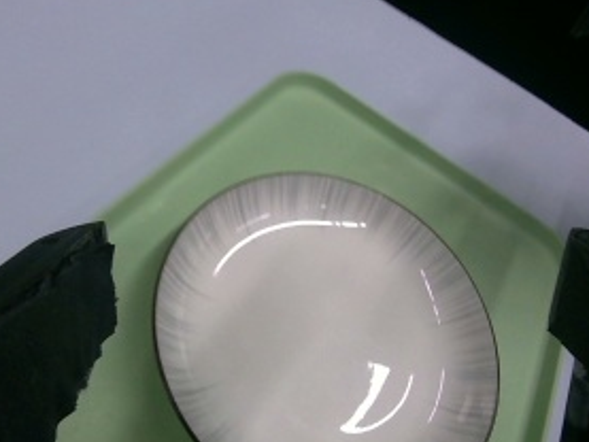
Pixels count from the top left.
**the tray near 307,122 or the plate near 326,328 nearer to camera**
the plate

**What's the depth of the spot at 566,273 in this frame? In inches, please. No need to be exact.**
approximately 3in

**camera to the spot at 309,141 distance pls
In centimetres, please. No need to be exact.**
approximately 34cm

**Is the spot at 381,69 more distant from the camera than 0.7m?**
nope

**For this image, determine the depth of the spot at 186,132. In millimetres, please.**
approximately 314mm

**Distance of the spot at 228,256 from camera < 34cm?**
yep

